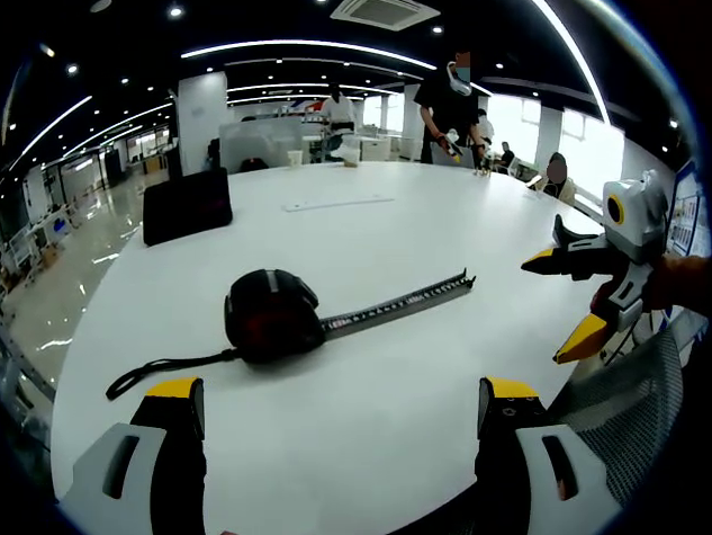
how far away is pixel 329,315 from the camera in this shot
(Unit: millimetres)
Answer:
approximately 281 millimetres
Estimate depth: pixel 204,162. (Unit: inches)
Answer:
approximately 156.5 inches
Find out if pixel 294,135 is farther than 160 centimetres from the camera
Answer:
no
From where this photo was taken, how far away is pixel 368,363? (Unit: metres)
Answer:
approximately 0.229 metres
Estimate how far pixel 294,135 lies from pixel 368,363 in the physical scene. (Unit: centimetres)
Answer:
approximately 121.8 centimetres
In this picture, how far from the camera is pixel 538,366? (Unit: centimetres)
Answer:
approximately 21.1 centimetres
